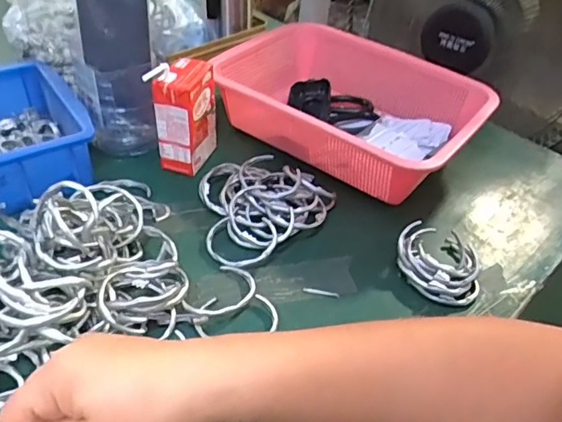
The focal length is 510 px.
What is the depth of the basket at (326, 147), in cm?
62.2
